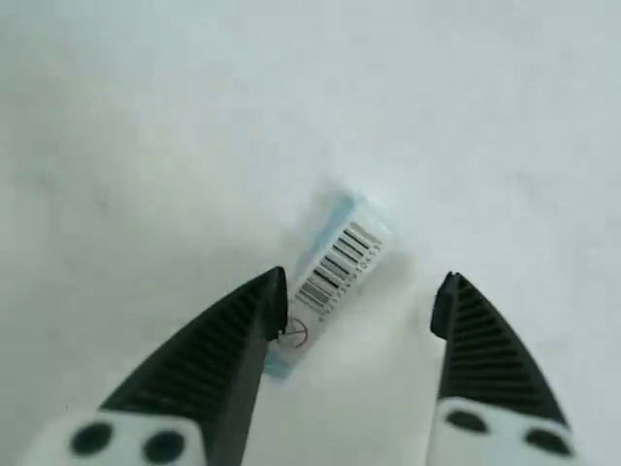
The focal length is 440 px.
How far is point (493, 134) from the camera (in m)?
0.138
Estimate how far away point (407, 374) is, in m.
0.168
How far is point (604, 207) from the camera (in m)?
0.143
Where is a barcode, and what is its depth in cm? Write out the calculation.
Pixel: (335, 271)
Endpoints: (309, 305), (366, 231)
Span in the image = √((366 - 309)² + (305 - 231)²) = 93 px
Actual span ≈ 3.4 cm
Depth = focal length × actual span / span in the image = 440 × 3.4 / 93 = 16.1 cm
